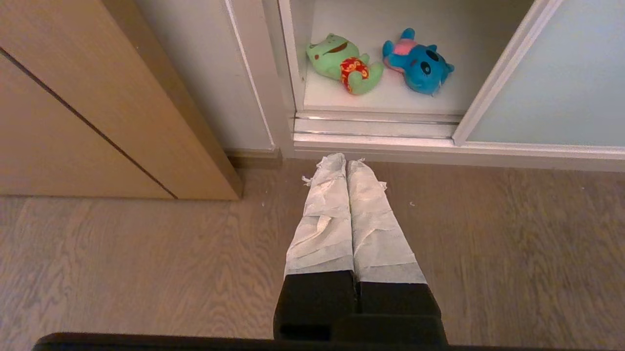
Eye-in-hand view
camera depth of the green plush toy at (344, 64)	752 mm
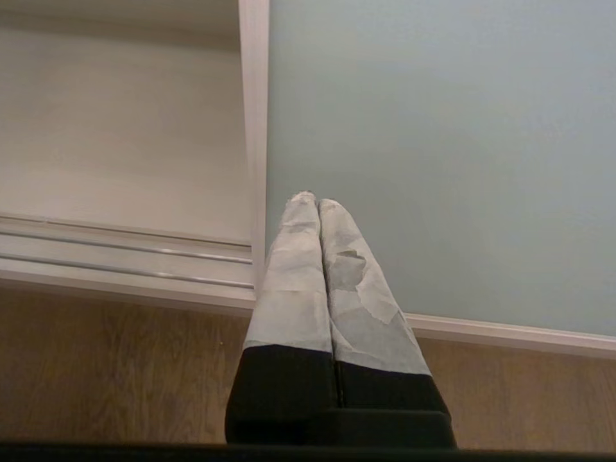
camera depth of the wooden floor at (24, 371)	628 mm
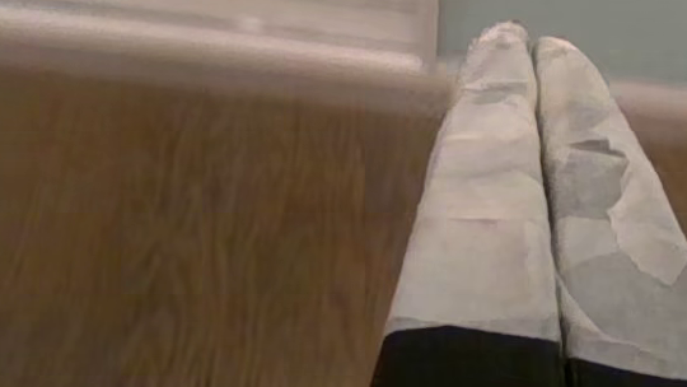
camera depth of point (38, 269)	758 mm
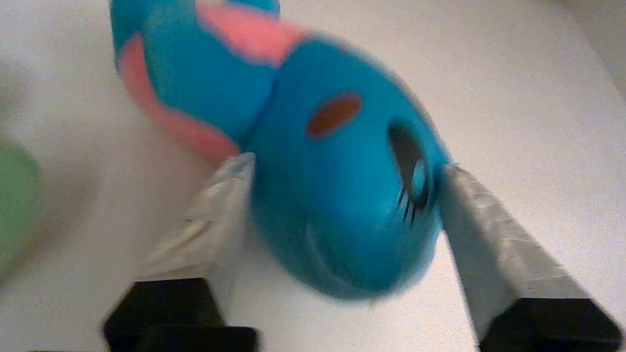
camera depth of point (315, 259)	127 mm
